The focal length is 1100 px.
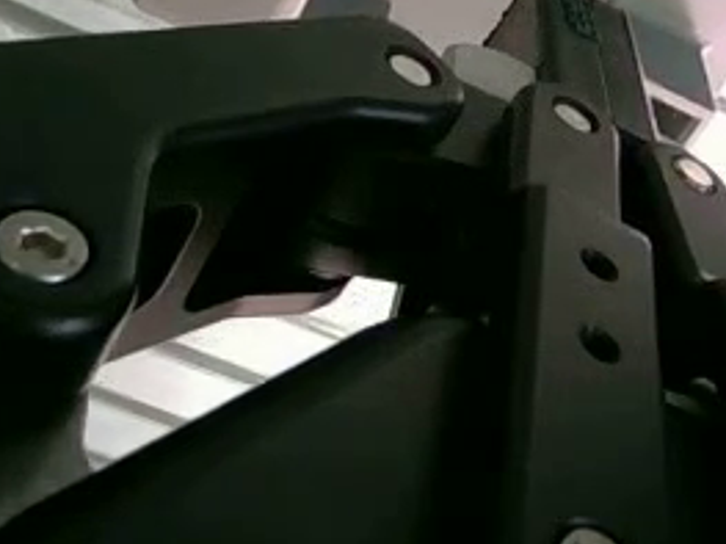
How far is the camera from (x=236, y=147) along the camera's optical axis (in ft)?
0.325

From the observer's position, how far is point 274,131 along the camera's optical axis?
0.101 meters

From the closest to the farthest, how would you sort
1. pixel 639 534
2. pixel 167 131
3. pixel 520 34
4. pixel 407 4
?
pixel 639 534 < pixel 167 131 < pixel 520 34 < pixel 407 4

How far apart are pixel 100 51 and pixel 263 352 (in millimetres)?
357

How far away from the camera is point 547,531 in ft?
0.228

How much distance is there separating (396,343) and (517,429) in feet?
0.052

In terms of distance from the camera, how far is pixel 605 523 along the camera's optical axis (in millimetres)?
72

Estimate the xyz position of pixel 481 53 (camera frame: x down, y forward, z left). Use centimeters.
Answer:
(-2.8, 13.8, -1.5)

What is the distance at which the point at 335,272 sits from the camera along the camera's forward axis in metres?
0.116

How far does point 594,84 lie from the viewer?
142mm

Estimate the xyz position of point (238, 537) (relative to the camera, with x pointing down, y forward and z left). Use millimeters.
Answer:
(16, 69, 7)

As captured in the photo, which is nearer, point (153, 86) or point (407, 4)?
point (153, 86)

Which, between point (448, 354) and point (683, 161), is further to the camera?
point (683, 161)

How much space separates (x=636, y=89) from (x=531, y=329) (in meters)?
0.068

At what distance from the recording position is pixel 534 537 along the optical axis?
69 millimetres

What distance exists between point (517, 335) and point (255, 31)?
4.5cm

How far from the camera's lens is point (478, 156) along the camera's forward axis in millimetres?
117

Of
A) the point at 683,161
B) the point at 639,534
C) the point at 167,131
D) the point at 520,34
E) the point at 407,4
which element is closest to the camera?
the point at 639,534

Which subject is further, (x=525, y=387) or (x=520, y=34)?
(x=520, y=34)

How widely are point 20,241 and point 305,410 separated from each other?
2.3cm

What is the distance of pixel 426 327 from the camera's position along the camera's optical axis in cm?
9.2

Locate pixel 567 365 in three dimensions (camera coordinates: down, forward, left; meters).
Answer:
(0.007, 0.083, -0.015)
